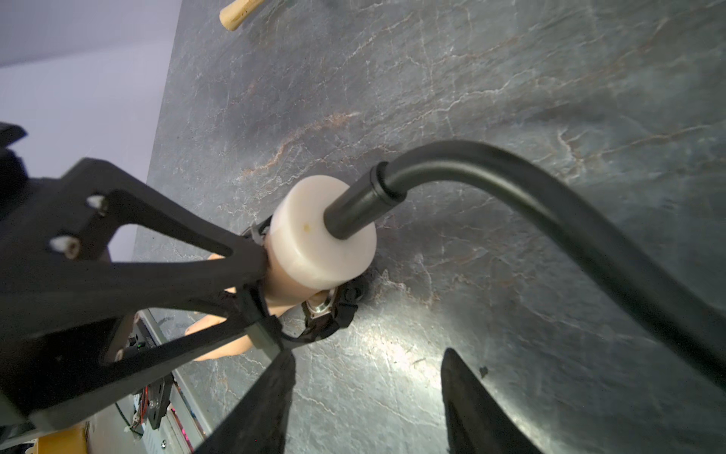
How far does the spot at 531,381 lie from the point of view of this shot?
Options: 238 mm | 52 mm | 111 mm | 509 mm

111 mm

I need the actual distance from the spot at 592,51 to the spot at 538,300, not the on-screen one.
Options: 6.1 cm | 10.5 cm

10.5 cm

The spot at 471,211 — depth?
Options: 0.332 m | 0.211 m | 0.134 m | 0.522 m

0.134 m

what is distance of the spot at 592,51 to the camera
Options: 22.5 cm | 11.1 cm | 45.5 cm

11.1 cm

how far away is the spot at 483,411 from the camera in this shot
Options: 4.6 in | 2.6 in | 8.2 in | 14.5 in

2.6 in

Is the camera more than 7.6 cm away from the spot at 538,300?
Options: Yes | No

Yes

